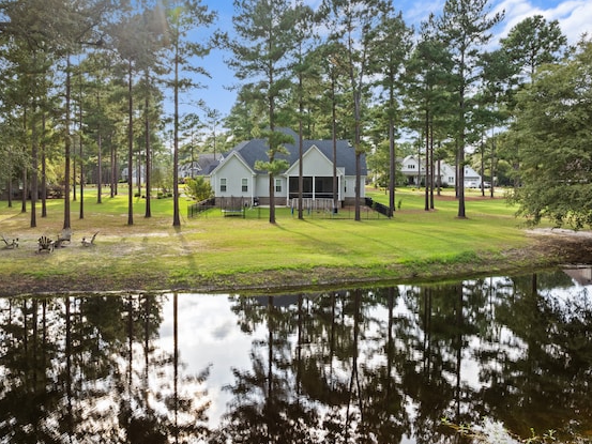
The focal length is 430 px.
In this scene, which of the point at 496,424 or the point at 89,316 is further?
the point at 89,316

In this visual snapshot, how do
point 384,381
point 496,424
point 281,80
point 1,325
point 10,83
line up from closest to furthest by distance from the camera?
1. point 496,424
2. point 384,381
3. point 1,325
4. point 10,83
5. point 281,80

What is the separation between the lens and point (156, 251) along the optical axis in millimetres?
18680

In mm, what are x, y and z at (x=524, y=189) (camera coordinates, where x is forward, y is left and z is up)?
(21072, -11007, 1554)

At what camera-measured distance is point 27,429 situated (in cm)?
633

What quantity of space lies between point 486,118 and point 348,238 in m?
16.8

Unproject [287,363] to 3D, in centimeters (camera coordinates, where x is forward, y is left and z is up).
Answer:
(906, 18, -297)

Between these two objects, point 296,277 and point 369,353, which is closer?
point 369,353

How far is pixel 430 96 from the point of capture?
33.3m

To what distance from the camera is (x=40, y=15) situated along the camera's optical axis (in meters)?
13.6

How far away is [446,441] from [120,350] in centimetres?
694

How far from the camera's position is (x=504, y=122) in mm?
29982

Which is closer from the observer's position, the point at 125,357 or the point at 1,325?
the point at 125,357

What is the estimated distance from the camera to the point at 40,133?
2726 centimetres

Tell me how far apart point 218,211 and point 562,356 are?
3235 centimetres

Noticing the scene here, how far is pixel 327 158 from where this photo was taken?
135ft

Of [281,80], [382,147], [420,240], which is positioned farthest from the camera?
[382,147]

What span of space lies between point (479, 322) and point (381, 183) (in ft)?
174

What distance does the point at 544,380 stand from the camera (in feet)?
27.4

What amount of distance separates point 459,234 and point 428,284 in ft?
29.8

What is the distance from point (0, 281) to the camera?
14198 millimetres

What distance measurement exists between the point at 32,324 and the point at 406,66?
1143 inches

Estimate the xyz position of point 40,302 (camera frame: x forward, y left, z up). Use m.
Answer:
(12.92, 7.80, -2.45)
